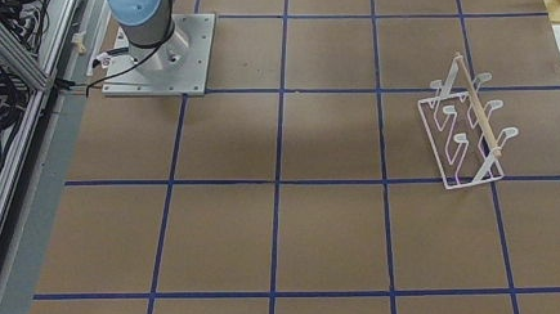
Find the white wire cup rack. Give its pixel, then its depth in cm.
(458, 121), 113.6 cm
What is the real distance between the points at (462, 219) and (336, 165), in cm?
29.8
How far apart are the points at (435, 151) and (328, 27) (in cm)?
44.3
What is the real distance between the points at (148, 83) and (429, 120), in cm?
69.5
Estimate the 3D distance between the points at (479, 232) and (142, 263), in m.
0.705
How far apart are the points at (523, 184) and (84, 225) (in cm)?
96.0
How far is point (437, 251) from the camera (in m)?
0.983
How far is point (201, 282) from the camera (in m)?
0.957
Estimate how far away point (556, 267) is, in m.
0.965
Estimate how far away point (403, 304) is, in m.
0.934
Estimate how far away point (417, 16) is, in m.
1.300
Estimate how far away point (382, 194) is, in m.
1.047
